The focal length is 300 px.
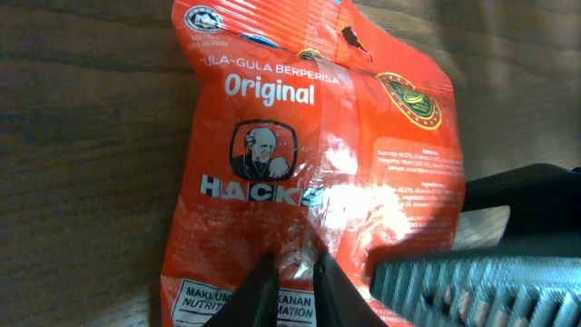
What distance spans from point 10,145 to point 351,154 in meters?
0.09

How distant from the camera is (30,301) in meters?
0.08

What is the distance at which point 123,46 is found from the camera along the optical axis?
0.09 meters

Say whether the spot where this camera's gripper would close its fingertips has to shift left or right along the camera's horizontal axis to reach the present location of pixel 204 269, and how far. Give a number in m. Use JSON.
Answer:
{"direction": "left", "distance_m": 0.024}

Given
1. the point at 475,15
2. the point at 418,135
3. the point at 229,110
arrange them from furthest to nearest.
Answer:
1. the point at 475,15
2. the point at 418,135
3. the point at 229,110

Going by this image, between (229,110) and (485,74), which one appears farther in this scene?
(485,74)

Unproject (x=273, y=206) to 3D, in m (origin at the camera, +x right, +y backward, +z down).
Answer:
(-0.005, -0.082, 0.012)

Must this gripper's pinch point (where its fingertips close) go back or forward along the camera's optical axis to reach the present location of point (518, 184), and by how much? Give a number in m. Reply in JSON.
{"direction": "forward", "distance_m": 0.023}

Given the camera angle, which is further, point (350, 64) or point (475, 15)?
point (475, 15)

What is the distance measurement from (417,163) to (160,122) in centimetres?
8.4

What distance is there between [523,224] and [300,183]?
0.10m

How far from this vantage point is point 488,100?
177 mm

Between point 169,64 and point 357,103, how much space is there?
61 mm

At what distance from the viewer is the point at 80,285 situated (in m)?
0.09

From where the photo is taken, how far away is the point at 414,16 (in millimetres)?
146

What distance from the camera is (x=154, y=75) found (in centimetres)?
9.3

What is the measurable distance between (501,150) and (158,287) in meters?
0.20

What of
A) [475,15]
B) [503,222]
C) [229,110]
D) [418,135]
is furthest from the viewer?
[503,222]

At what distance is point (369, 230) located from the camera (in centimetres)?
9.2

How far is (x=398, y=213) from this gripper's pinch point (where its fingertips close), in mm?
40

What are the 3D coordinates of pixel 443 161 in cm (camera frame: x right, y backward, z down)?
(5.2, -10.2, -0.1)

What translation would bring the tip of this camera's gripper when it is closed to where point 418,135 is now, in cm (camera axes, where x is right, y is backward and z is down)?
(4.3, -0.3, -4.3)

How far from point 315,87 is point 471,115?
0.13m

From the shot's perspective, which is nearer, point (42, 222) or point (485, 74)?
point (42, 222)

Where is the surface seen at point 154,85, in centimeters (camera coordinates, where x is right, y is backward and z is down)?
(-4.4, -9.3, -2.5)

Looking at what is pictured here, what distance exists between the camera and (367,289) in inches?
3.81

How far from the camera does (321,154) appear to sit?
82mm
